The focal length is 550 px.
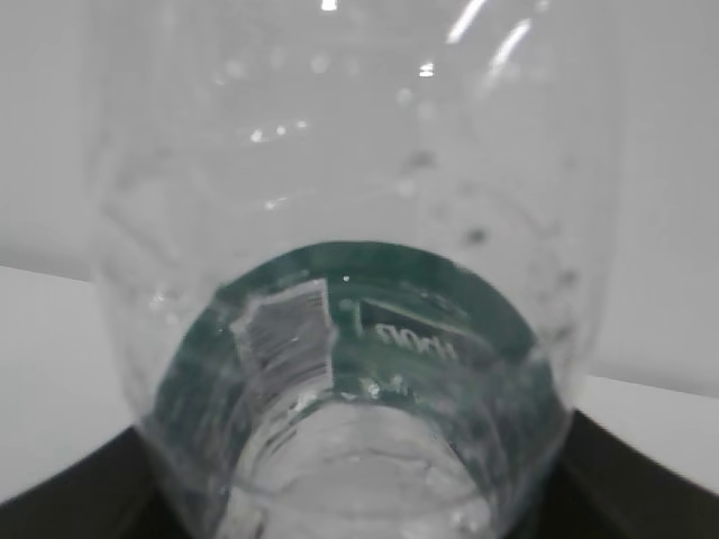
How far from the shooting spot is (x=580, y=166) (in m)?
0.34

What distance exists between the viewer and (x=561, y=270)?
0.37 m

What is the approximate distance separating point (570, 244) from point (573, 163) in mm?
55

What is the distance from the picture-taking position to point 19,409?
0.29 metres

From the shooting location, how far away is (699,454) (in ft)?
0.99

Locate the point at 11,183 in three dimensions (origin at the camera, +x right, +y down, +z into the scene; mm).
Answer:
(-252, -47, 400)

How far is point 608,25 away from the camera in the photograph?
0.995 ft

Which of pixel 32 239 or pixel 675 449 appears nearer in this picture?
pixel 675 449

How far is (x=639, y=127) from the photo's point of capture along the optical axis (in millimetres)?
319

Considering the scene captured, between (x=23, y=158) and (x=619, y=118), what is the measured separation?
391 mm

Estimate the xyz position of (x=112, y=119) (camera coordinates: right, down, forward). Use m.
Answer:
(-0.164, -0.085, 0.365)

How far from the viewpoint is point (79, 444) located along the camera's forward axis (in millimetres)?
274

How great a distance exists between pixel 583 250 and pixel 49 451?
1.072 ft

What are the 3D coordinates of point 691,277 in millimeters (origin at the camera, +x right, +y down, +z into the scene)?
(214, 19, 362)

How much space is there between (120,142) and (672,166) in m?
0.35

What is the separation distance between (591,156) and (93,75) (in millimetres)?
314

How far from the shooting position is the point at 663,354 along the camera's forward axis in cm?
39.2

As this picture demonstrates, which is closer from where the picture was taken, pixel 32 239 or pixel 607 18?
pixel 607 18

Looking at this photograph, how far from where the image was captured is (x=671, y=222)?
1.132ft
